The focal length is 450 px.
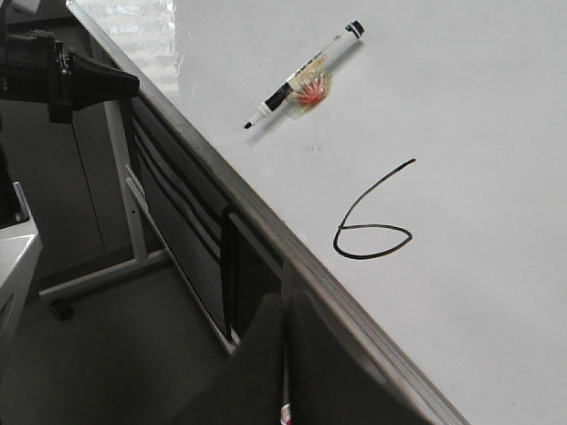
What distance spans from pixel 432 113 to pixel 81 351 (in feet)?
4.19

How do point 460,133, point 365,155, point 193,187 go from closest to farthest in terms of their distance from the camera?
point 460,133, point 365,155, point 193,187

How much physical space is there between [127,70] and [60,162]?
60.7cm

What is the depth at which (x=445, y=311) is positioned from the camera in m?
0.29

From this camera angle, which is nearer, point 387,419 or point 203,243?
point 387,419

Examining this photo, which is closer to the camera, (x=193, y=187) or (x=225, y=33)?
(x=225, y=33)

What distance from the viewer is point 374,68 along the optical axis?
39.5 centimetres

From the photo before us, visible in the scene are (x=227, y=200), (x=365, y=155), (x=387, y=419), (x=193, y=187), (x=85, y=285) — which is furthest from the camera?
(x=85, y=285)

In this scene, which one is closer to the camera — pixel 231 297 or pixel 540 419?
pixel 540 419

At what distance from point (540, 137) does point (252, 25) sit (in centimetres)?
34.6

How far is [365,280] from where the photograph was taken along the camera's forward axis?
326mm

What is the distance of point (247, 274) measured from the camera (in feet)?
2.12

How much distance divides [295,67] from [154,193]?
527 millimetres

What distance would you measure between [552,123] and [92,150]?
1085 mm

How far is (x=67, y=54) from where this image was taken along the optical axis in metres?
0.44

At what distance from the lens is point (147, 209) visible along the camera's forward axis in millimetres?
1070

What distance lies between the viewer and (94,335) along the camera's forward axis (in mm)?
1342

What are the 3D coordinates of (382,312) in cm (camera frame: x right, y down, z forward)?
(6.8, 6.9, 31.0)

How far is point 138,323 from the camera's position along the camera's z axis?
1.37m

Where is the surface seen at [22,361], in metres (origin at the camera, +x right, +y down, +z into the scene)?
(-0.735, 0.420, 1.285)

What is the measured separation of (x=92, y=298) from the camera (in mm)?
1423

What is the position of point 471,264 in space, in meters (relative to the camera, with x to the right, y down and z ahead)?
(0.122, 0.034, 0.291)

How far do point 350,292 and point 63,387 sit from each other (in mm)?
1194
